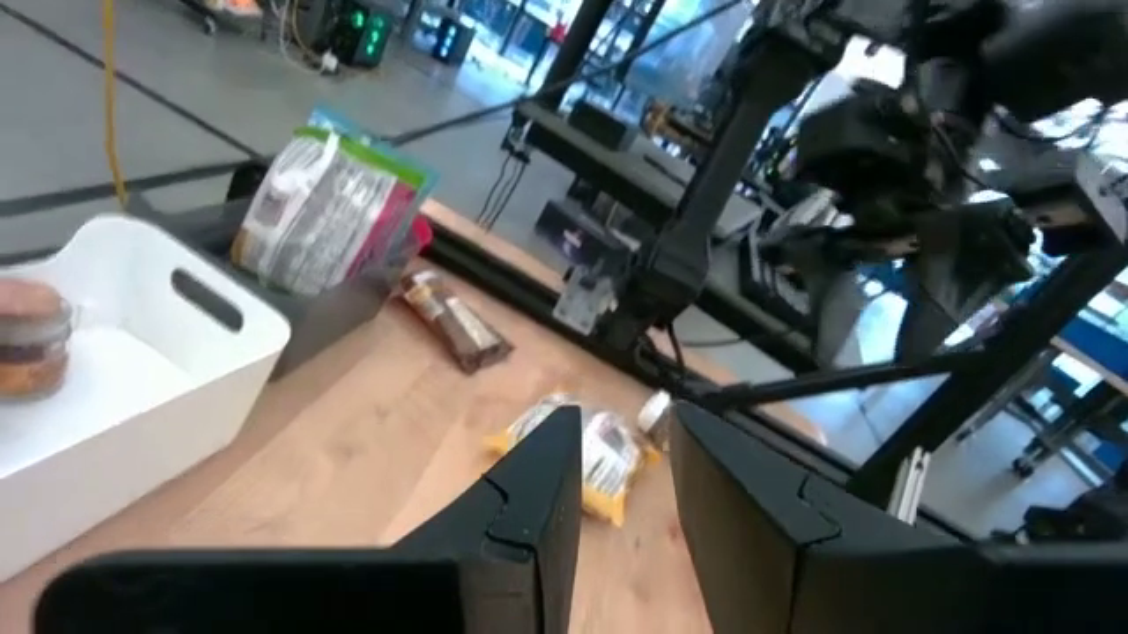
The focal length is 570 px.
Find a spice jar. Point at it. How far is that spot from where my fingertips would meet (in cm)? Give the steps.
Where the fingertips would meet: pixel (621, 422), depth ≈ 11.0 cm
Spice jar: pixel (32, 305), depth ≈ 28.3 cm
Forward = object depth − fingertip depth = 28.3 − 11.0 = 17.3 cm
Right of the fingertips ≈ -27.8 cm
Down from the fingertips ≈ -2.8 cm
Distance = √(forward² + right² + down²) = √(17.3² + (-27.8)² + (-2.8)²) = 32.9 cm
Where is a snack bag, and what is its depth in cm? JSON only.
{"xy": [617, 455], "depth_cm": 46.4}
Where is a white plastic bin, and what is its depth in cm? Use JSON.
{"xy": [147, 411], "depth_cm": 24.5}
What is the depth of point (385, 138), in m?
3.511
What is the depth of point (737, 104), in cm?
60.1
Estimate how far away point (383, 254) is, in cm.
47.6
